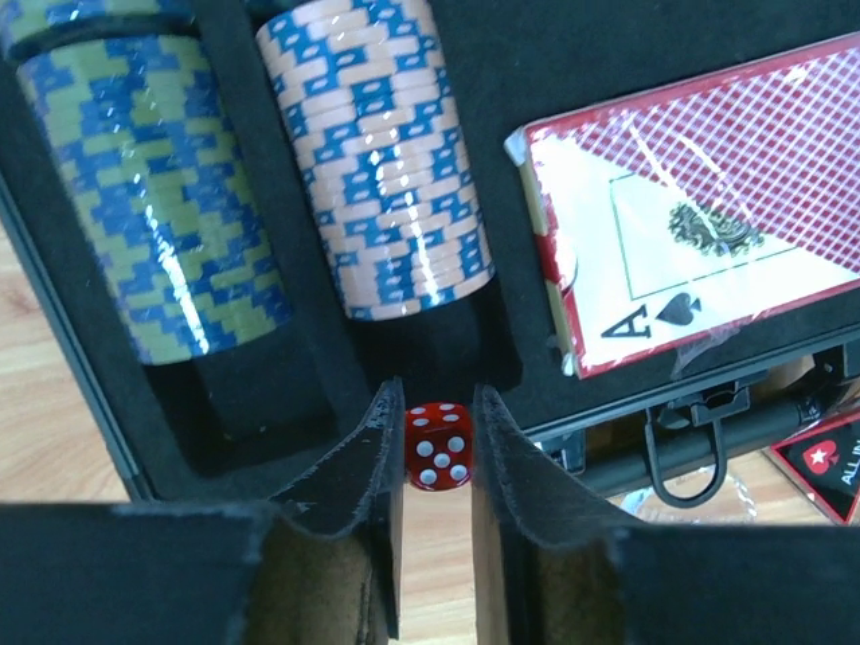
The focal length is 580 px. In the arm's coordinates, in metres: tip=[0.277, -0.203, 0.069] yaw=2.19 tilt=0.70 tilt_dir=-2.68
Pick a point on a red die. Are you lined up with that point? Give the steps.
Red die: pixel (440, 423)
Going straight down, the gripper lands at: (443, 396)
Offset right in the image ~ -0.004 m
Offset up in the image ~ 0.000 m
Image right, in the arm's axes = (cos(yaw), sin(yaw)) = (cos(2.19), sin(2.19)) = (-0.580, 0.814)
Image up, in the arm's axes = (-sin(yaw), cos(yaw)) = (-0.814, -0.580)
Move = offset right * image right + offset up * image up = -0.004 * (-0.580, 0.814) + 0.000 * (-0.814, -0.580) = (0.002, -0.003) m
Goal = tip + move = (0.277, -0.203) + (0.002, -0.003) = (0.279, -0.206) m
Length of the move = sqrt(0.002**2 + (-0.003)**2) = 0.004 m
Lined up (within 0.02 m)? 0.004 < 0.02, so yes
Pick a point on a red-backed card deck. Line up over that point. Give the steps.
Red-backed card deck: pixel (700, 182)
Going straight down, the gripper lands at: (443, 396)
Offset right in the image ~ 0.063 m
Offset up in the image ~ 0.056 m
Image right, in the arm's axes = (cos(yaw), sin(yaw)) = (cos(2.19), sin(2.19)) = (-0.580, 0.814)
Image up, in the arm's axes = (-sin(yaw), cos(yaw)) = (-0.814, -0.580)
Move = offset right * image right + offset up * image up = 0.063 * (-0.580, 0.814) + 0.056 * (-0.814, -0.580) = (-0.082, 0.019) m
Goal = tip + move = (0.277, -0.203) + (-0.082, 0.019) = (0.195, -0.184) m
Length of the move = sqrt((-0.082)**2 + 0.019**2) = 0.084 m
Lined up to begin with (within 0.02 m)? 0.084 >= 0.02, so no
